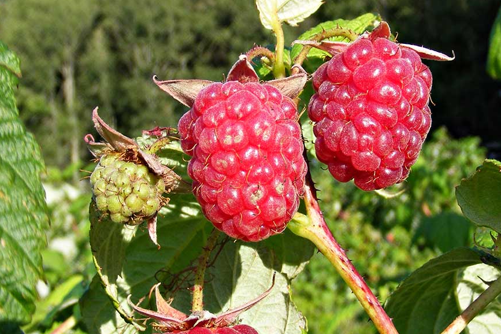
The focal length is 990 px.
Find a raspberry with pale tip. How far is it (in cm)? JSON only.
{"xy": [245, 158], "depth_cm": 14.8}
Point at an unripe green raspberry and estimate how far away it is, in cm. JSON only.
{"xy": [126, 190], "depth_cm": 14.9}
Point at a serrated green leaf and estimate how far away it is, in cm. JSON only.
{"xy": [444, 305], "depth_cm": 18.7}
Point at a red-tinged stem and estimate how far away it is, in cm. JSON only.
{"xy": [349, 274], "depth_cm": 14.9}
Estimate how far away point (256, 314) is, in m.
0.16
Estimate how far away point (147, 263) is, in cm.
17.2
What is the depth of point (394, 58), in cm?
15.6
